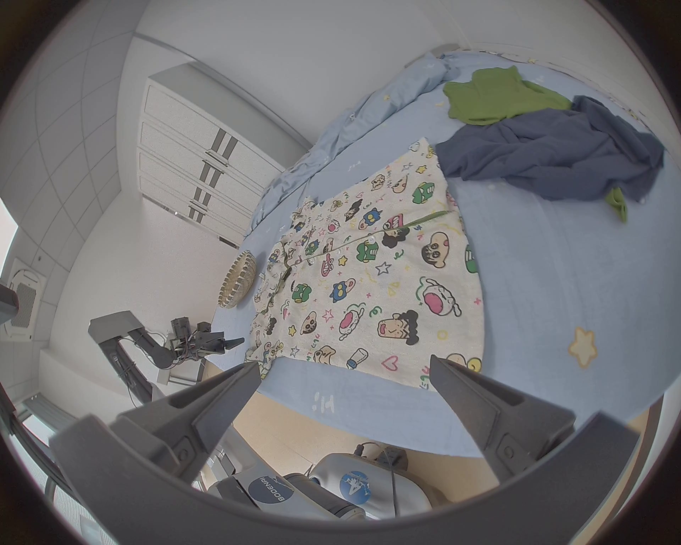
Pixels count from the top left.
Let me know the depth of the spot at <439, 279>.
Roughly 8.5 in.
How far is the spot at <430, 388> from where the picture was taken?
Roughly 6.5 in.
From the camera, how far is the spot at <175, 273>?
Roughly 83.4 in.
